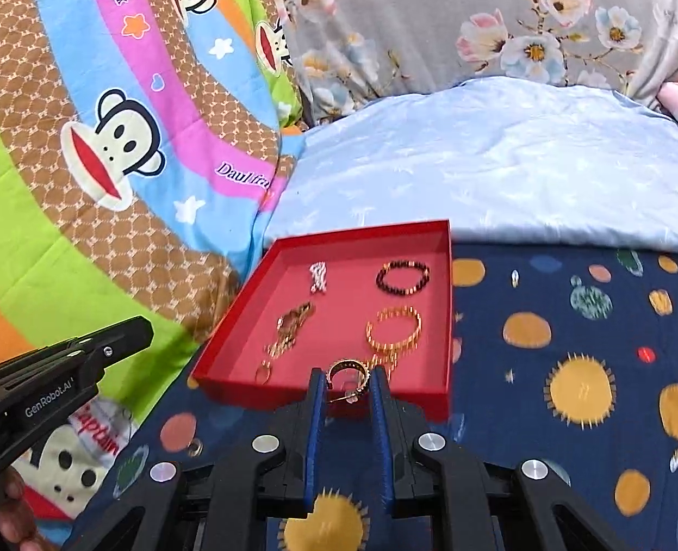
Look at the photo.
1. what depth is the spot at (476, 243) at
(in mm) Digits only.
411
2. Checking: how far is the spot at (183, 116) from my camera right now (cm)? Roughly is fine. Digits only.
58
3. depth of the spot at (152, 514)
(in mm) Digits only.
48
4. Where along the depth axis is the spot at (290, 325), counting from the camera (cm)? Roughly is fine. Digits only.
38
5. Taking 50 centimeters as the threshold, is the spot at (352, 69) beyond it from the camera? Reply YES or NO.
YES
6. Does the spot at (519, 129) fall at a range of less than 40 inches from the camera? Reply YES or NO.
YES
